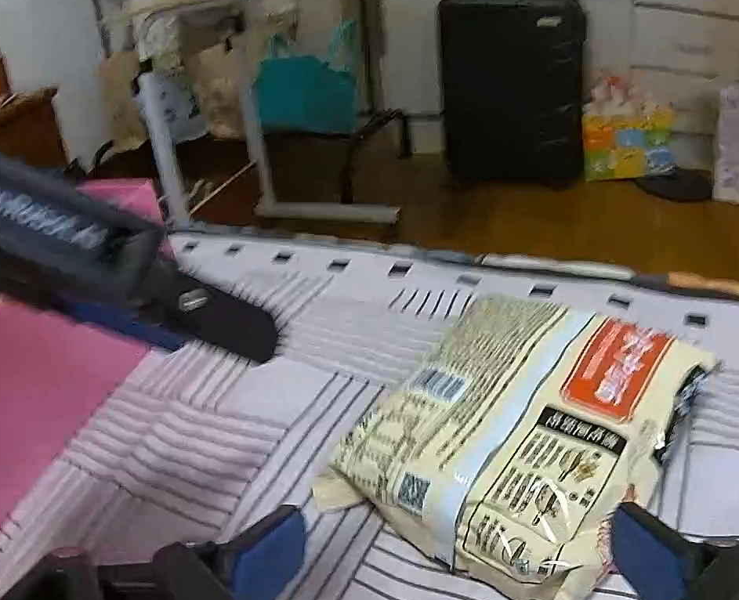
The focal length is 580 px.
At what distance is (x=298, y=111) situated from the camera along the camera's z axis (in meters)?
1.476

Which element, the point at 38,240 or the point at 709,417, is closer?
the point at 38,240

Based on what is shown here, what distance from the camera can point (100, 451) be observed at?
33.7cm

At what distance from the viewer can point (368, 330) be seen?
39.8 centimetres

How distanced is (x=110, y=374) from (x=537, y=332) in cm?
28.4

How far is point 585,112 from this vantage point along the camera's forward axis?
1.465 meters

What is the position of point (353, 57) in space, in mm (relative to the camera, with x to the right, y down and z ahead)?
(-64, -687, 1559)

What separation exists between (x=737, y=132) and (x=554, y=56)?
21.64 inches

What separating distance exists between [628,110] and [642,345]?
1.423 m

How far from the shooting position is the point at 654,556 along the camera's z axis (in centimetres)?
9.7

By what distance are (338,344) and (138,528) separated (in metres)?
0.176

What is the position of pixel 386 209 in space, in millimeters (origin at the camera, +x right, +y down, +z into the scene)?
(38, -216, 1387)

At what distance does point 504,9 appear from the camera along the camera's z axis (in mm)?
1269

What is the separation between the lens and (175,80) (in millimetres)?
1637

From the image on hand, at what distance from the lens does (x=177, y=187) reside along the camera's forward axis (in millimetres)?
1142

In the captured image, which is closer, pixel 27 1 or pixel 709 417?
pixel 709 417

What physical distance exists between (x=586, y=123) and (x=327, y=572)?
4.922 feet

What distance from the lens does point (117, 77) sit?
1.702 m

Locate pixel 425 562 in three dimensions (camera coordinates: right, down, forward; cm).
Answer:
(2.3, 11.8, 24.4)

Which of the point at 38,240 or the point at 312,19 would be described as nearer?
the point at 38,240

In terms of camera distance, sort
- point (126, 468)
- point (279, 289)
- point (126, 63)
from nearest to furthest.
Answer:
1. point (126, 468)
2. point (279, 289)
3. point (126, 63)

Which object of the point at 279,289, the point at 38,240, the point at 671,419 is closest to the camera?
the point at 38,240
